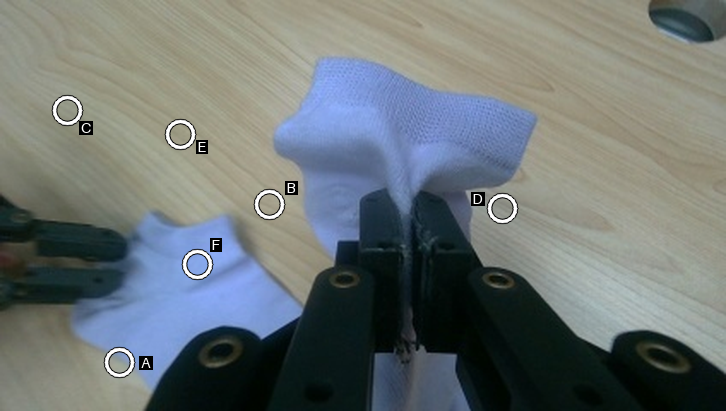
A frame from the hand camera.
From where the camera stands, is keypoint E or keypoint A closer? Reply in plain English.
Keypoint A is in front.
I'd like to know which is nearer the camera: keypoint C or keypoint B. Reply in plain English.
Closer: keypoint B
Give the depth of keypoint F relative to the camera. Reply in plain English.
Around 7.9 inches.
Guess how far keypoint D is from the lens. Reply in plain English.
Around 8.1 inches.
